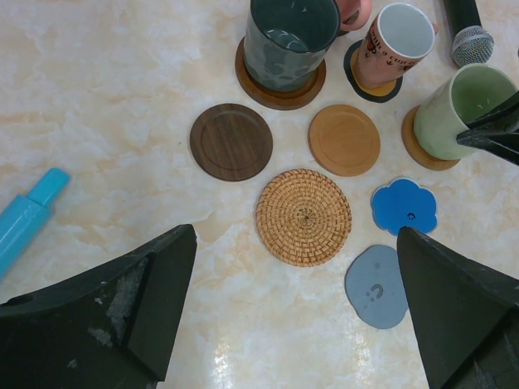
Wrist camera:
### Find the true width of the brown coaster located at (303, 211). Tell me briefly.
About 10.6 cm across.

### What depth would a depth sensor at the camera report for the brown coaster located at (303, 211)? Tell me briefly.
That's 39.5 cm.

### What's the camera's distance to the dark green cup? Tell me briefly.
Close to 39.0 cm.

